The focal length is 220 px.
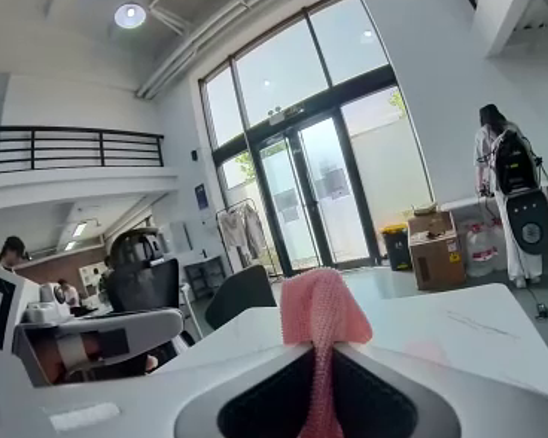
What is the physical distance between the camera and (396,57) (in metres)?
2.232

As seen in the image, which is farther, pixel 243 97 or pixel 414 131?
pixel 243 97

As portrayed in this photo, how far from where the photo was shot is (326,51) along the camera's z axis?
2.975 meters

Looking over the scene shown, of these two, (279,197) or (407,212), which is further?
(279,197)

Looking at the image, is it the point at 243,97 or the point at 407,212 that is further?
the point at 243,97

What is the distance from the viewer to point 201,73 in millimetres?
4290

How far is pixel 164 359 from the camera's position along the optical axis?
1.004m

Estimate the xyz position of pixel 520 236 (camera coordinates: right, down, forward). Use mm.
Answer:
(1732, 96, 1017)

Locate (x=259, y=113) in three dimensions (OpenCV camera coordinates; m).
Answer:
(-0.286, -1.799, 3.787)

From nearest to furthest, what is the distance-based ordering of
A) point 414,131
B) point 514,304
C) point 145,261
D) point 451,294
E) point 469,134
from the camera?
point 514,304 → point 451,294 → point 145,261 → point 469,134 → point 414,131

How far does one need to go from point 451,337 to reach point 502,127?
1.810 meters

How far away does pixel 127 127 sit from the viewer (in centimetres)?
438.2

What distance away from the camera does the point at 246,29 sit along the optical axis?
3376 mm

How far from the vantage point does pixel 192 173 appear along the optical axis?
4.438 metres

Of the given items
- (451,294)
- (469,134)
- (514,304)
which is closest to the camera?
(514,304)

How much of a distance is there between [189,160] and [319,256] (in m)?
3.102

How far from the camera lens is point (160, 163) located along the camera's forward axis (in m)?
4.901

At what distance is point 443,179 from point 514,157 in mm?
1160

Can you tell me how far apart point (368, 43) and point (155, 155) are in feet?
15.033

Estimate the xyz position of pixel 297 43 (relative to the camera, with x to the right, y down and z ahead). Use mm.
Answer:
(251, -2878, 3237)

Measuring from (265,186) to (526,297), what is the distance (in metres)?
3.676

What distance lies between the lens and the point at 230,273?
13.565 ft

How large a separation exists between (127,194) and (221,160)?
1.928 meters
